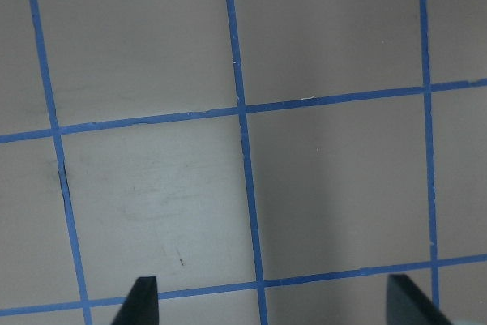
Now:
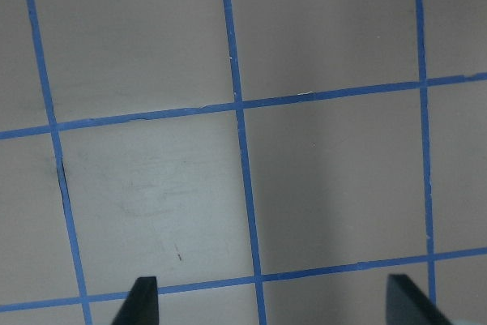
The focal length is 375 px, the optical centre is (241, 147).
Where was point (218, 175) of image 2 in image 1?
[220, 180]
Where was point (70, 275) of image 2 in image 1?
[71, 279]
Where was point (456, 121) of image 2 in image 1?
[460, 126]
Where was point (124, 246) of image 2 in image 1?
[125, 251]
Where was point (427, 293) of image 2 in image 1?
[429, 297]
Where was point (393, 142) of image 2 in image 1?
[397, 147]
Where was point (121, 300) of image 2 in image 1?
[122, 303]
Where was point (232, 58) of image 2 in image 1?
[235, 63]
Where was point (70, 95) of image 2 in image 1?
[73, 98]
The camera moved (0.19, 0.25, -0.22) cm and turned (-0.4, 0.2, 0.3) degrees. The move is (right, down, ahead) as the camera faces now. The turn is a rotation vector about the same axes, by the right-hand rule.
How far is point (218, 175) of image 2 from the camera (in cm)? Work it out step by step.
Same point in image 1: (220, 180)
Lens distortion: small
Corrected for the turn = (220, 180) rotated by (0.4, -0.2, -0.3) degrees = (219, 177)
Disparity in y = 177 - 175 = 2 px, too small to triangulate
Depth by eye ≈ 49.4 cm
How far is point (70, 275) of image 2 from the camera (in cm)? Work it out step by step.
Same point in image 1: (71, 279)
Lens distortion: small
Corrected for the turn = (71, 279) rotated by (0.4, -0.2, -0.3) degrees = (71, 277)
Disparity in y = 277 - 275 = 2 px, too small to triangulate
Depth by eye ≈ 50.7 cm
